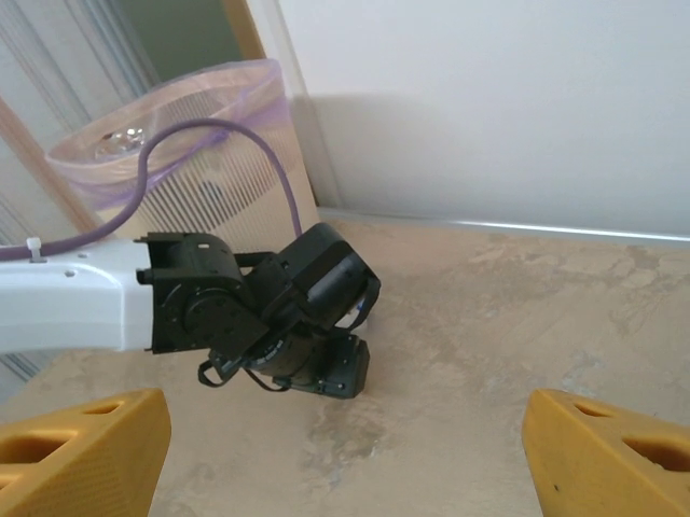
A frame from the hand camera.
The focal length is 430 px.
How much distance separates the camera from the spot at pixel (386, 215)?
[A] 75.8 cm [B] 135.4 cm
[A] 75.8 cm
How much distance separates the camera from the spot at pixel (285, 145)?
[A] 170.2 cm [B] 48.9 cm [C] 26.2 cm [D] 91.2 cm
[B] 48.9 cm
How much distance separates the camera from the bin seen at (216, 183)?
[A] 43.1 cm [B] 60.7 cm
[A] 43.1 cm
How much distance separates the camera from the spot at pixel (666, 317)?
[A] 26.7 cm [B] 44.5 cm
[B] 44.5 cm
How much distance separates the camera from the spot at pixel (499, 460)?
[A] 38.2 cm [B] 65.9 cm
[A] 38.2 cm
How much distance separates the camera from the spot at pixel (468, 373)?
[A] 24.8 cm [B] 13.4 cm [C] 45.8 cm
[C] 45.8 cm
